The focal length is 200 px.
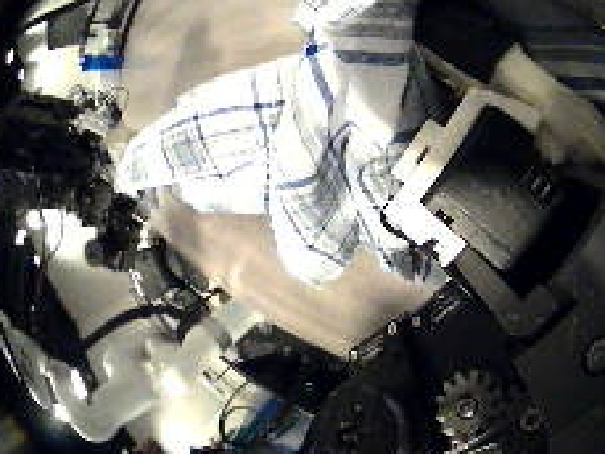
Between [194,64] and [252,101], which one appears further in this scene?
[194,64]

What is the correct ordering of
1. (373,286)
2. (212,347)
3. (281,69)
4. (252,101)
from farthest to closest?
1. (212,347)
2. (373,286)
3. (252,101)
4. (281,69)

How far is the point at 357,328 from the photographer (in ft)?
0.863

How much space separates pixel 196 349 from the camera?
391 millimetres

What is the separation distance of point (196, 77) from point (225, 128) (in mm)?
150

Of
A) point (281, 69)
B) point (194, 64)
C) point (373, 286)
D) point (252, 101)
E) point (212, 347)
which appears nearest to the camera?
point (281, 69)

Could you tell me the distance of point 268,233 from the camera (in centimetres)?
28.3

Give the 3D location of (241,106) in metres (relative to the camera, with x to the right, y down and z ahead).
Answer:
(-0.074, -0.134, 0.201)

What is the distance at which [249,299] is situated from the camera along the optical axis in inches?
15.39

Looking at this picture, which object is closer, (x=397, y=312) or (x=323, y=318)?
(x=397, y=312)

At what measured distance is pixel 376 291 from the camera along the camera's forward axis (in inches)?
8.73

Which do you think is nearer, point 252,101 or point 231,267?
point 252,101

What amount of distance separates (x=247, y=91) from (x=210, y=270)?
15.24 inches

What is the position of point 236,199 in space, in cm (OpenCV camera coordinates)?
(-9.1, -3.6, 26.8)

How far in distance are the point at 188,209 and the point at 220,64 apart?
28.7 cm

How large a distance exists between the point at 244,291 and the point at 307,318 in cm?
14.6

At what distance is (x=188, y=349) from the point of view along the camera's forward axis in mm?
383

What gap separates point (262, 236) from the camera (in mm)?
292

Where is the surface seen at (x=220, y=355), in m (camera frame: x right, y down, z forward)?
(-0.207, 0.314, 0.435)

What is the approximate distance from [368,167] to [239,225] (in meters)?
0.237

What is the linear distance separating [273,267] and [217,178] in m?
0.154

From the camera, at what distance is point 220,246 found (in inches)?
14.71

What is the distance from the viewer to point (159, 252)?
1.432m
